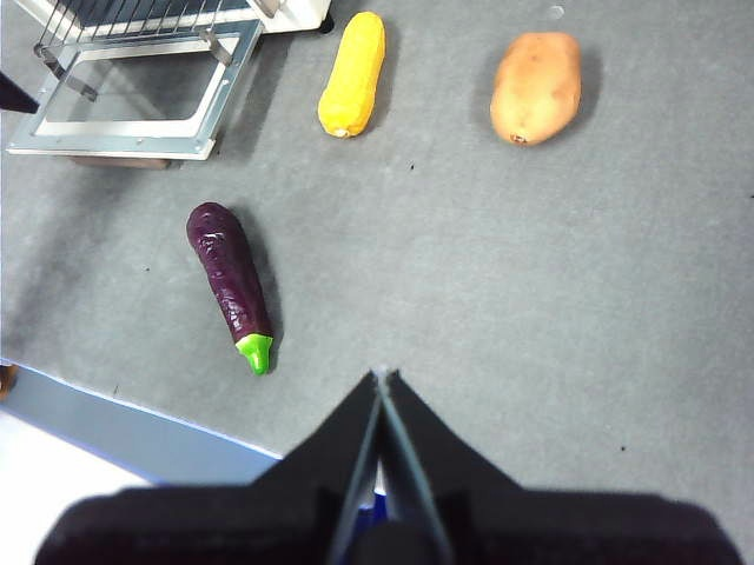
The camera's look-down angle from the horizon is 61 deg.
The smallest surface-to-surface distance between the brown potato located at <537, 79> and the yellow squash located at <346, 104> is 115 millimetres.
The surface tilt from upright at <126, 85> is 89 deg.
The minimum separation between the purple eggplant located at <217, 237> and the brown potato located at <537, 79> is 226 millimetres.
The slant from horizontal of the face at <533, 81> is 9 deg.
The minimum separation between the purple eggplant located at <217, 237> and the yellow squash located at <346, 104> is 112 millimetres.
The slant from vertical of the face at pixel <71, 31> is 6 deg.
